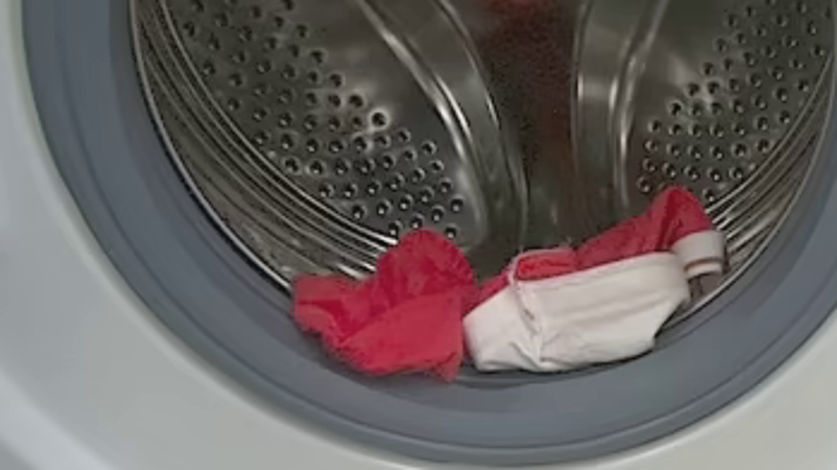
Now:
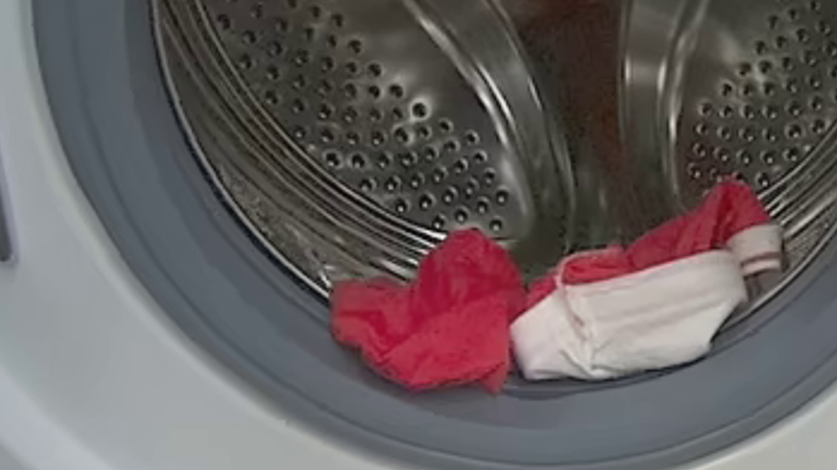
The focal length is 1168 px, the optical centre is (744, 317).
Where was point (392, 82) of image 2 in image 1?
[352, 92]
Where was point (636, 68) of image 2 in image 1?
[589, 85]
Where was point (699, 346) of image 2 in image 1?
[642, 342]
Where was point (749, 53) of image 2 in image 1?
[697, 75]
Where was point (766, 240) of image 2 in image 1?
[709, 246]
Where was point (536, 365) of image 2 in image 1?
[487, 356]
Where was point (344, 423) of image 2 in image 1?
[305, 404]
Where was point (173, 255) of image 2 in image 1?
[146, 240]
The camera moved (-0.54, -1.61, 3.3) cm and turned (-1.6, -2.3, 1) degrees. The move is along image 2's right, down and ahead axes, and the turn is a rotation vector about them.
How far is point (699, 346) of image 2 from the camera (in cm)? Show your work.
Same point in image 1: (642, 342)
Lens distortion: small
Corrected for the turn = (642, 342) rotated by (1.6, 2.3, -1) degrees = (689, 311)
Shift in y = 311 - 346 = -35 px
Pixels from centre = 311 - 317 = -6 px
Depth = (focal length · move down - pixels from centre · move ahead) / shift = (1168 · (-1.61) - (-6) · 3.3) / (-35) = (-1880.48 - (-19.8)) / (-35) = -1860.68 / (-35) = 53.2 cm
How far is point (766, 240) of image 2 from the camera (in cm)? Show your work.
Same point in image 1: (709, 246)
Lens distortion: small
Corrected for the turn = (709, 246) rotated by (1.6, 2.3, -1) degrees = (754, 213)
Shift in y = 213 - 240 = -27 px
Pixels from centre = 213 - 317 = -104 px
Depth = (focal length · move down - pixels from centre · move ahead) / shift = (1168 · (-1.61) - (-104) · 3.3) / (-27) = (-1880.48 - (-343.2)) / (-27) = -1537.28 / (-27) = 56.9 cm
